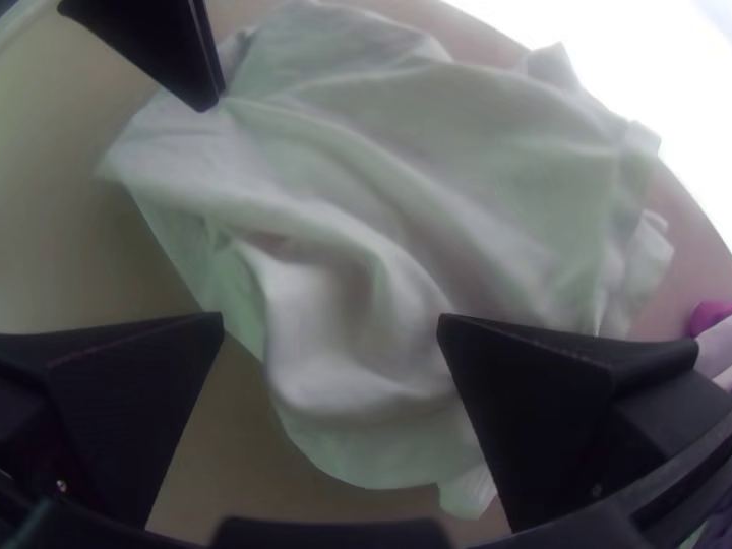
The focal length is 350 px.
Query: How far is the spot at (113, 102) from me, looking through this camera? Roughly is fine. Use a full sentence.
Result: The distance from the camera to the spot at (113, 102) comes out to 21 centimetres.
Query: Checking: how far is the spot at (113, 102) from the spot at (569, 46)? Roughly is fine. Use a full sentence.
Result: A straight line from the spot at (113, 102) to the spot at (569, 46) would be 46 centimetres long.
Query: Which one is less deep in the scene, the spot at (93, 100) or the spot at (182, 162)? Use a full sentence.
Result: Of the spot at (93, 100) and the spot at (182, 162), nearest the camera position is the spot at (182, 162).
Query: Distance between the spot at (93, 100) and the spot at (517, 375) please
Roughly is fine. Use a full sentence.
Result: Measured point to point, the spot at (93, 100) and the spot at (517, 375) are 36 centimetres apart.
